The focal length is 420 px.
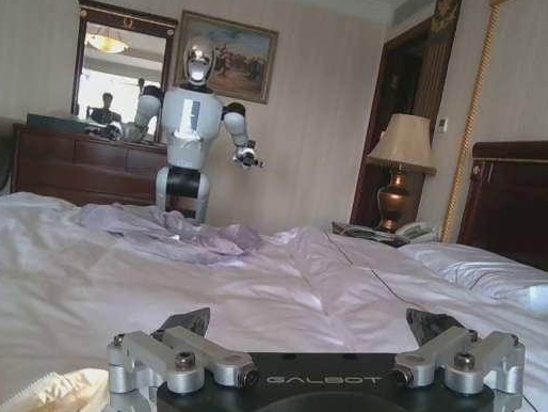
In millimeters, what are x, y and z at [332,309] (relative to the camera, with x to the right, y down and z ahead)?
(128, 226, 908)

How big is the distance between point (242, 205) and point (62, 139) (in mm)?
1507

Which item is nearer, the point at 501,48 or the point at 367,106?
the point at 501,48

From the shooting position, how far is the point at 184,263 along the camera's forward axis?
1.168 metres

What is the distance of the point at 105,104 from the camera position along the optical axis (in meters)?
3.470

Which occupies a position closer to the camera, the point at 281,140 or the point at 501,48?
the point at 501,48

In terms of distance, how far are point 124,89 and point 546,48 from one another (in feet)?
9.597

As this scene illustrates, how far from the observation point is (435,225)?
94.48 inches

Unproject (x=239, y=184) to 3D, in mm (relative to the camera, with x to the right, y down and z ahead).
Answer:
(-303, -192, 3739)

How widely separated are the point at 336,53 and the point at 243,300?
3264 millimetres

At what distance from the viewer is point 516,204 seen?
1806 millimetres

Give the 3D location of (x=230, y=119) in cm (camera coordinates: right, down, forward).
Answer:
(-21.1, -42.8, 209.0)

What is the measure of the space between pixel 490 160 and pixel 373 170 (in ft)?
5.859

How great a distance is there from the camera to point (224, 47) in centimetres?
356.5

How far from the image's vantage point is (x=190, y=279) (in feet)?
3.332

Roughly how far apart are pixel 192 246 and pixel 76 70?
2.798m

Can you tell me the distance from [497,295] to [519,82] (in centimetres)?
119.5

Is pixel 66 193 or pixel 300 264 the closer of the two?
pixel 300 264

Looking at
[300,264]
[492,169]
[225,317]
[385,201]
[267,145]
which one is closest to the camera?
[225,317]

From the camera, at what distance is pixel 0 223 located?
121.6cm

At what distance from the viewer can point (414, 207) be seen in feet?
8.948

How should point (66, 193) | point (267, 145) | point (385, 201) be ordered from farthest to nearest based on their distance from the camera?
point (267, 145) > point (66, 193) > point (385, 201)

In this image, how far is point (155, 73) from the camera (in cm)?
346.9
